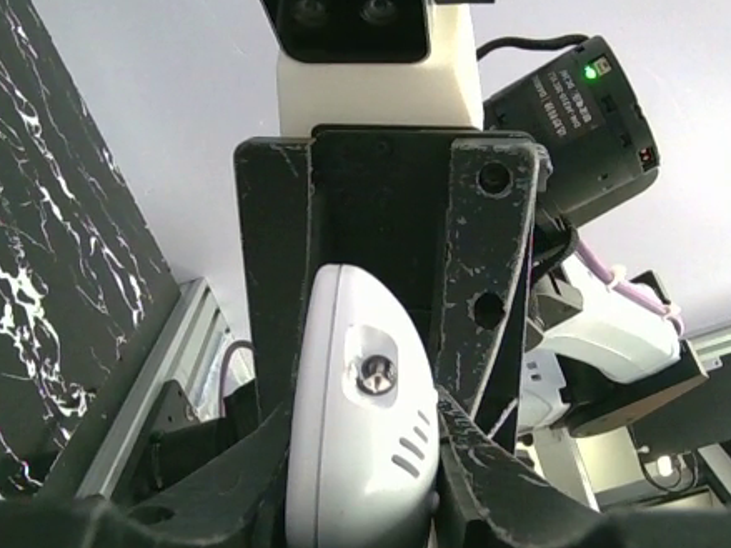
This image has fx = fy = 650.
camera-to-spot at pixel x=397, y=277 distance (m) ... 0.18
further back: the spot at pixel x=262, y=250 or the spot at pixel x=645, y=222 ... spot at pixel x=645, y=222
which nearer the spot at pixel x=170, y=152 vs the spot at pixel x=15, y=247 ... spot at pixel x=15, y=247
